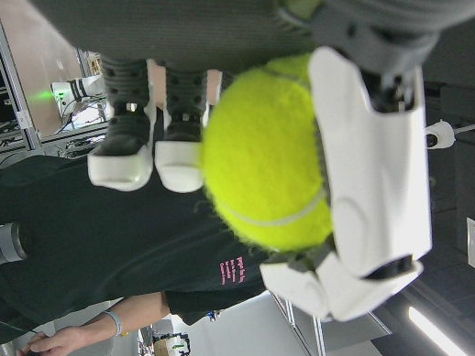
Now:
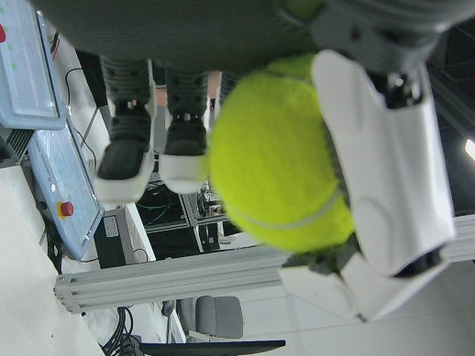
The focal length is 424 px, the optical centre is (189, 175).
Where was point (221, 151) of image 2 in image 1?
moved
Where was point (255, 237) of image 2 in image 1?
moved
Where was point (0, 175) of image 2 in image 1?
out of view
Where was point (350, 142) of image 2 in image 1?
moved
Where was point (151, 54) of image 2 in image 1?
on the gripper
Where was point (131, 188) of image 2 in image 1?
moved
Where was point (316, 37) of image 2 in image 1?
on the gripper
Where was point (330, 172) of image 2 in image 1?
moved
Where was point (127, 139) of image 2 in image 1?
moved
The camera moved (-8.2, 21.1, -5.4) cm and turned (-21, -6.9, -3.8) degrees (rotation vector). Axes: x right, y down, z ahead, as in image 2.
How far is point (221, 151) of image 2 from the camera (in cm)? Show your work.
In image 1: it moved, so can't triangulate
Depth by eye ≈ 11.6 cm
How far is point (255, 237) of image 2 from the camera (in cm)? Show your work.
In image 1: it moved, so can't triangulate
Depth by eye ≈ 12.2 cm
